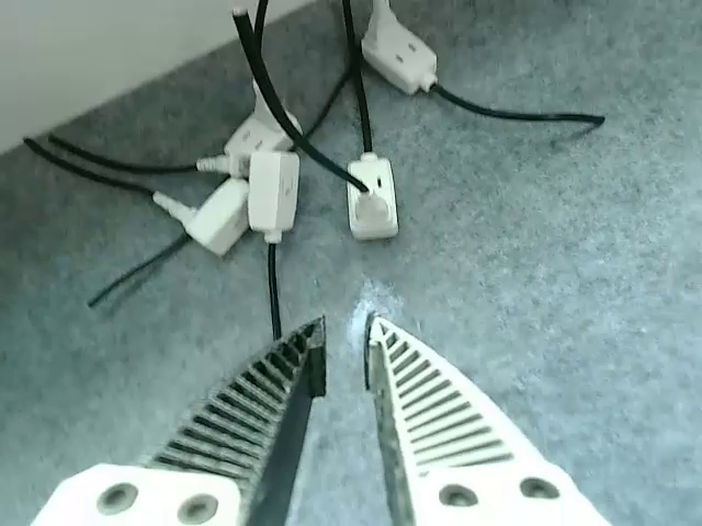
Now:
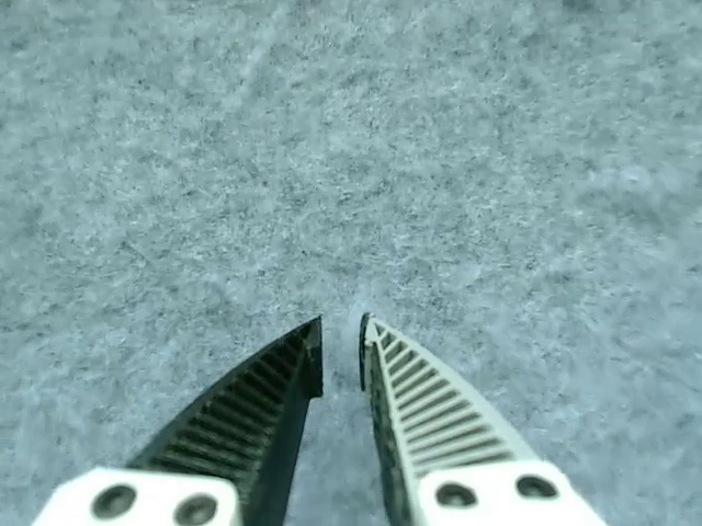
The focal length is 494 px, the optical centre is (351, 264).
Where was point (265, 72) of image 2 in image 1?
[307, 502]
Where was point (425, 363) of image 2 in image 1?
on the gripper
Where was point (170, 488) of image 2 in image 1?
on the gripper
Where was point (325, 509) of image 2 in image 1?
out of view
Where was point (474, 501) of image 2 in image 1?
on the gripper
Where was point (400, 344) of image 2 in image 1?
on the gripper
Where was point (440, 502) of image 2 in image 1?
on the gripper
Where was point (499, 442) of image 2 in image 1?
on the gripper
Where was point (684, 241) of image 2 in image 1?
out of view
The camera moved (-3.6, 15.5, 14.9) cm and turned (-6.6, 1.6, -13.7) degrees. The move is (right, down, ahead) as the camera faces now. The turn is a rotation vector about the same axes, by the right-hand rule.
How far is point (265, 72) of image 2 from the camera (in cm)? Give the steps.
In image 1: (307, 502)
Lens distortion: small
Without the rotation = (307, 502) rotated by (6.6, -1.6, 13.7) degrees = (249, 419)
Shift in y = 419 - 72 = 347 px
Pixels from centre = 419 - 264 = 155 px
Depth = (focal length * move down - pixels from centre * move ahead) / shift = (494 * 15.5 - 155 * 14.9) / 347 = (7657 - 2309.5) / 347 = 5347.5 / 347 = 15.4 cm
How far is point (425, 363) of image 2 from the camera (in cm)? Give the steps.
In image 1: it moves with the camera, so can't triangulate
Depth by eye ~ 10.9 cm
